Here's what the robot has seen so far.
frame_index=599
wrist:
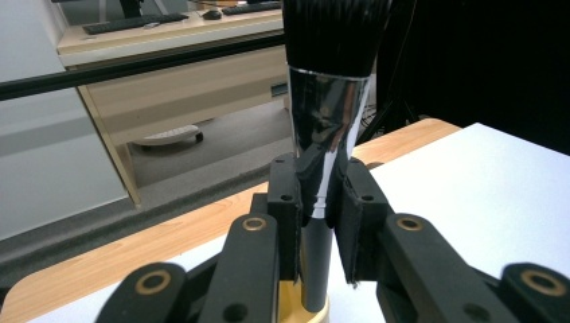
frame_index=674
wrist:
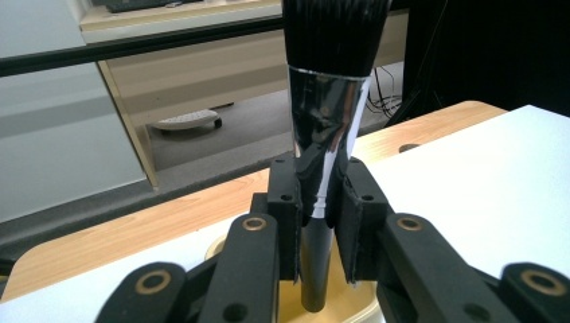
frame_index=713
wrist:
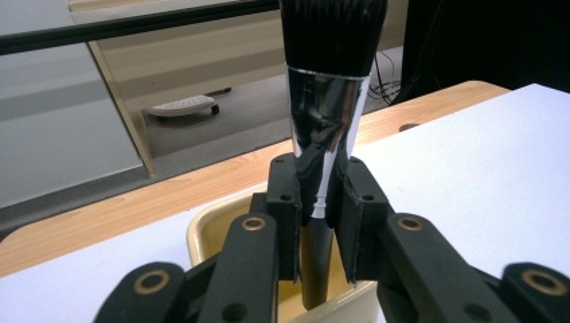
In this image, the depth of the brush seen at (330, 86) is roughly 2.6 inches.
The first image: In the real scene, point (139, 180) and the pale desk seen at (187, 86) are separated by 24.8 inches, point to point.
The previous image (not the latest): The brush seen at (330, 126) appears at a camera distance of 2.9 inches.
